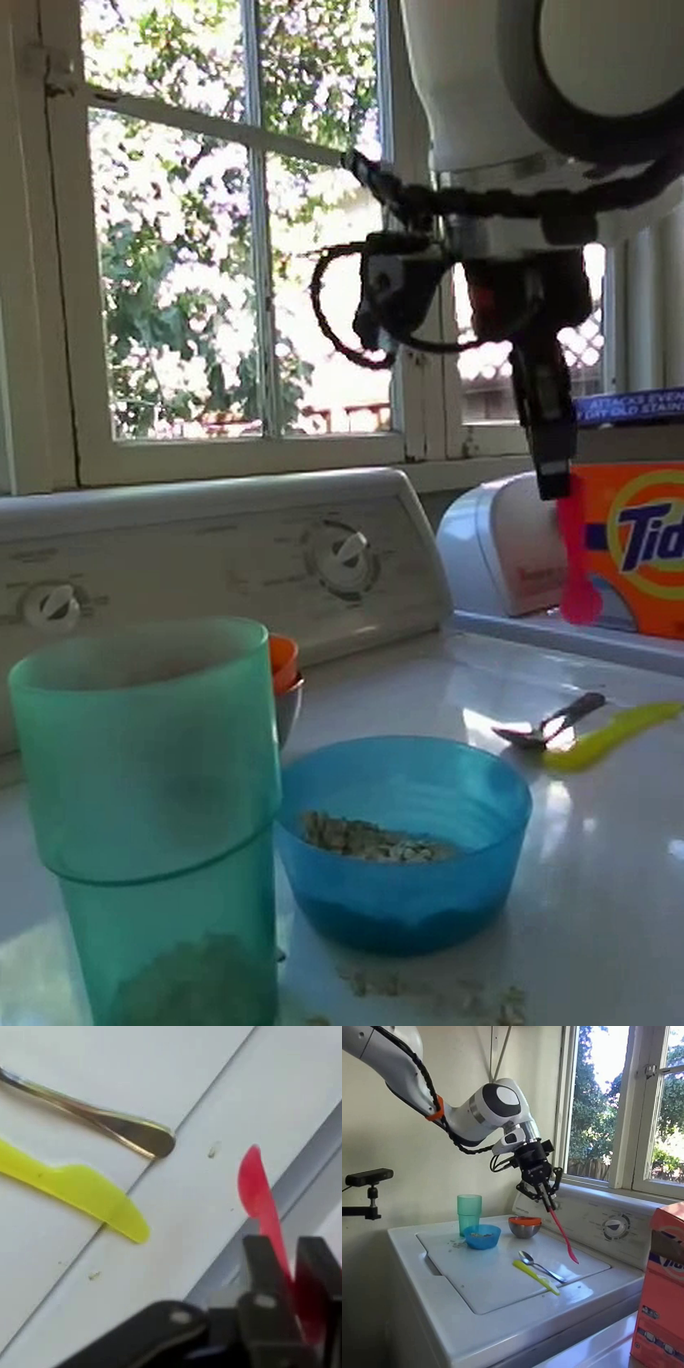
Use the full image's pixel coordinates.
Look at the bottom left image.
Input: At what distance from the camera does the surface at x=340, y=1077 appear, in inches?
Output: about 15.2in
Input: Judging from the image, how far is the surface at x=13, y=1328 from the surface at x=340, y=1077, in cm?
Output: about 25.5cm
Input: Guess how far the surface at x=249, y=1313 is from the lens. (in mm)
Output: about 121mm
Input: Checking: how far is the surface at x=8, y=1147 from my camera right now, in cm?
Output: about 29.6cm
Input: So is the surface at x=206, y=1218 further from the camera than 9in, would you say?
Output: yes
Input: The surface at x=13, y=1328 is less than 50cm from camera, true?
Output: yes
